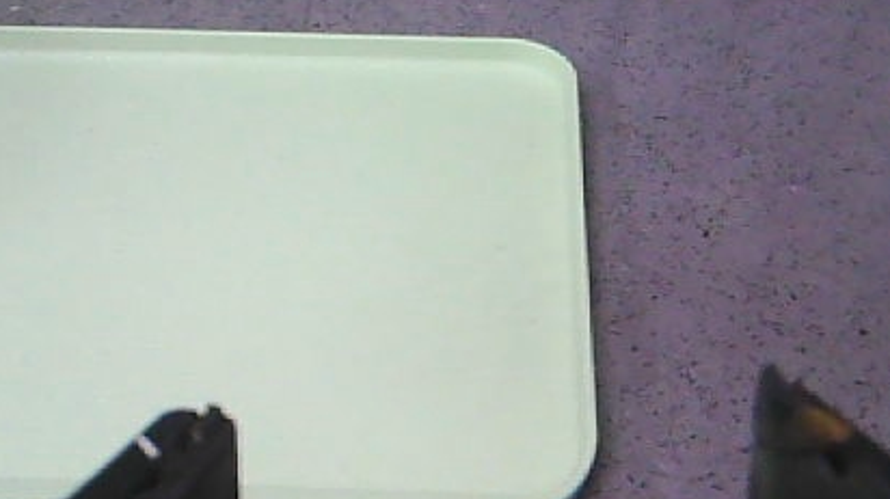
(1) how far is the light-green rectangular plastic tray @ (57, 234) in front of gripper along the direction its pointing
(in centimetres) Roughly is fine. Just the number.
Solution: 29
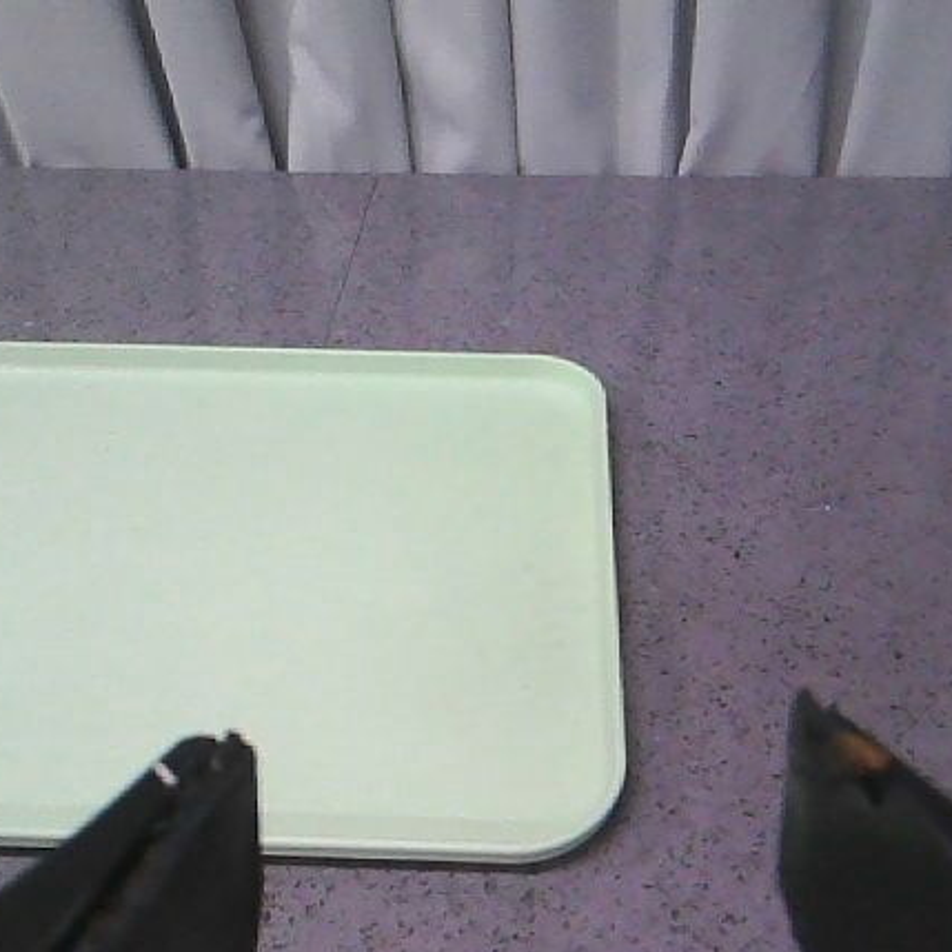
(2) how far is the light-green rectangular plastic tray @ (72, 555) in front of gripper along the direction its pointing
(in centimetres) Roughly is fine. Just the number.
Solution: 29
